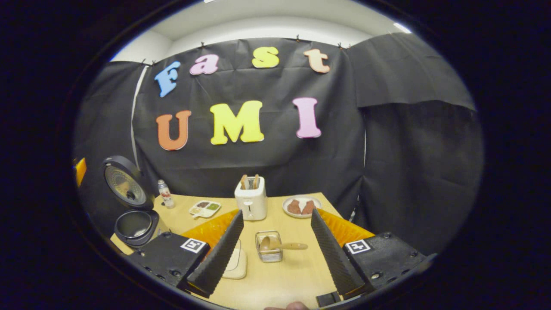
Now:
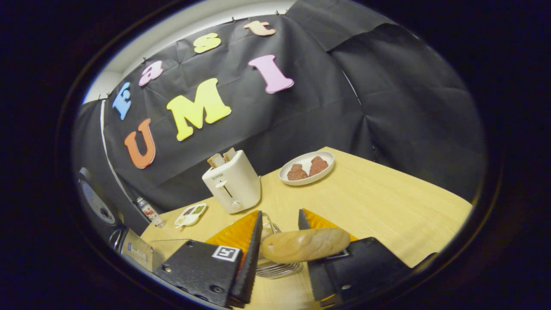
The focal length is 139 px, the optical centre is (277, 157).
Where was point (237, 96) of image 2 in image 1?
[273, 128]
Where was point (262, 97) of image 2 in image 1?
[291, 138]
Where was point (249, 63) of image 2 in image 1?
[293, 101]
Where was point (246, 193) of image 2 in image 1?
[259, 211]
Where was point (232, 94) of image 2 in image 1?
[269, 124]
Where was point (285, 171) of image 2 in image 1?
[287, 202]
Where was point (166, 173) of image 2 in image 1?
[188, 165]
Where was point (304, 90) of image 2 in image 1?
[325, 141]
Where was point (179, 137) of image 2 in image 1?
[212, 141]
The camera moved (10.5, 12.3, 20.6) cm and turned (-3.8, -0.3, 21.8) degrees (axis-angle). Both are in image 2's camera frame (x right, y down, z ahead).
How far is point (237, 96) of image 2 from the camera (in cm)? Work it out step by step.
Same point in image 1: (273, 128)
Lens distortion: too large to triangulate
Estimated depth ≈ 64.7 cm
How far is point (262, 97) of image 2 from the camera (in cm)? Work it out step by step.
Same point in image 1: (291, 138)
Lens distortion: too large to triangulate
Estimated depth ≈ 64.9 cm
